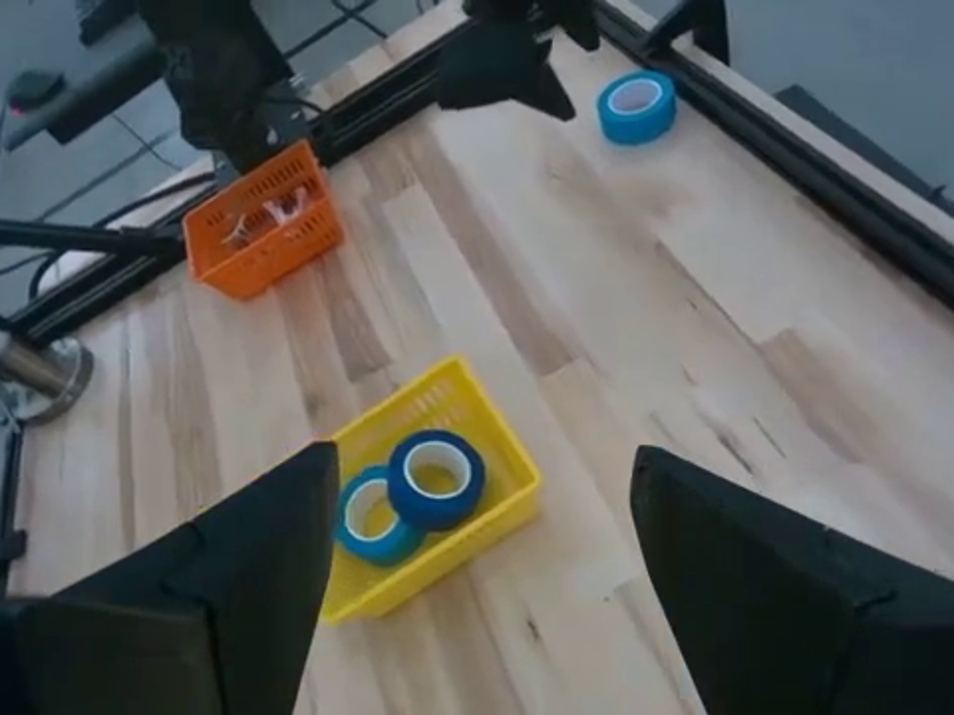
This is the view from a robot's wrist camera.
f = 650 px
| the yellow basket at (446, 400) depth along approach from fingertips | 30.9 centimetres |
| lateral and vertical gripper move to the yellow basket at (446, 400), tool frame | 0.3 centimetres to the right, 12.5 centimetres down |
